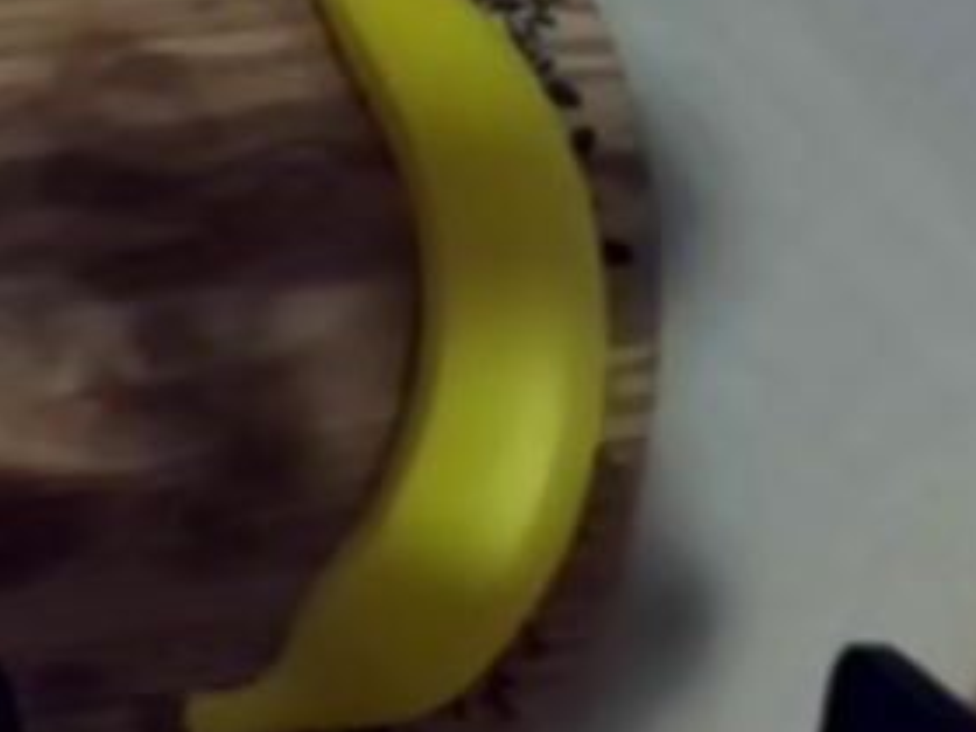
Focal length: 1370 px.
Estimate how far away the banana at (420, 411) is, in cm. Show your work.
Actual span ≈ 12.4 cm
Opposite edges: (364, 723), (491, 24)
Span in pixels = √((491 − 364)² + (723 − 24)²) = 710 px
Depth = focal length × actual span / span in pixels = 1370 × 12.4 / 710 = 23.9 cm
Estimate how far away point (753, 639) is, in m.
0.267
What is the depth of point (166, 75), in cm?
25.3
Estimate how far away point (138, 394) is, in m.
0.248
